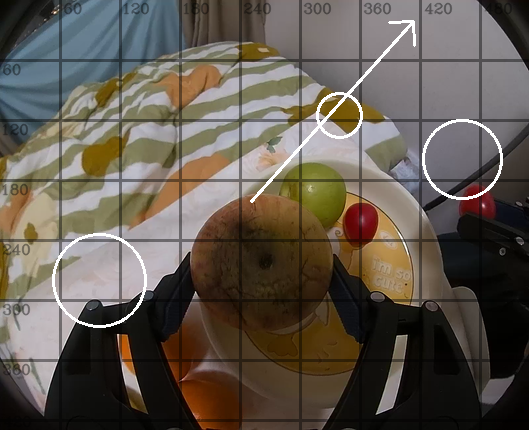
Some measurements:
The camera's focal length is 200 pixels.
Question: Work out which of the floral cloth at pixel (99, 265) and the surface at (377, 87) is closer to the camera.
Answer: the floral cloth at pixel (99, 265)

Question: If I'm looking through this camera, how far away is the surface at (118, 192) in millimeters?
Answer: ~327 mm

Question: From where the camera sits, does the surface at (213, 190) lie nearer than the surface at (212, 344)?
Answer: nope

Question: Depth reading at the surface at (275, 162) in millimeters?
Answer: ~215 mm

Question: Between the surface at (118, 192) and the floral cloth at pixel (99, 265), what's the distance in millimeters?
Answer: ~228 mm

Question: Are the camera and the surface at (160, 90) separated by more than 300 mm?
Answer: yep

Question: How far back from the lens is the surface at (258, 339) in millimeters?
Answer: ~125 mm

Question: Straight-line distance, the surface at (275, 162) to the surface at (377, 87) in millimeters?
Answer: ~612 mm

